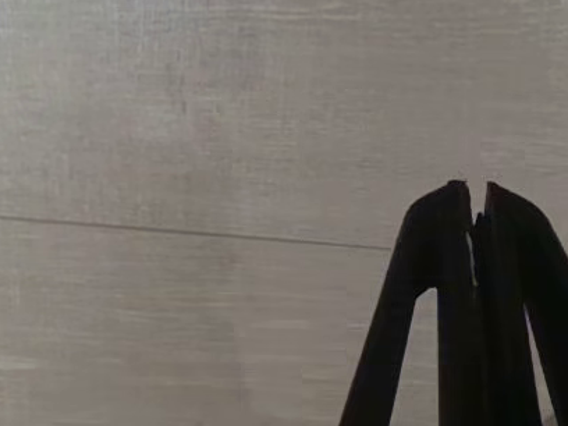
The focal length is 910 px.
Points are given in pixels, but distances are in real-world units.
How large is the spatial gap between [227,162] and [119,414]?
163 mm

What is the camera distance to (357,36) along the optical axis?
43.8cm

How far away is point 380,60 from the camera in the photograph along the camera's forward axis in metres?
0.440

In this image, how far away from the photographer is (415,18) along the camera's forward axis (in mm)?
432

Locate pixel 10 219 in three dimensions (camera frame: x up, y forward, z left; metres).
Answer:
(-0.004, 0.494, 0.140)

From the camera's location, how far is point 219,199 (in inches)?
18.65

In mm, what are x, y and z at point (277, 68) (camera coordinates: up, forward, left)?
(70, 448, 1)

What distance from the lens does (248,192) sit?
0.470 metres

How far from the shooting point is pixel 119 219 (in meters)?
0.485

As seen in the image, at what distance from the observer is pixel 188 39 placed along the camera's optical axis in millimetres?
450

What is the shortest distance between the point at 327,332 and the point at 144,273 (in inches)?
4.03

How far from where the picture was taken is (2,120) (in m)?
0.477

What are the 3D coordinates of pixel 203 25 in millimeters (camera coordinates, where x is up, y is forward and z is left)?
(90, 447, 36)

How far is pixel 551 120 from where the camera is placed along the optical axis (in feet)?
1.433
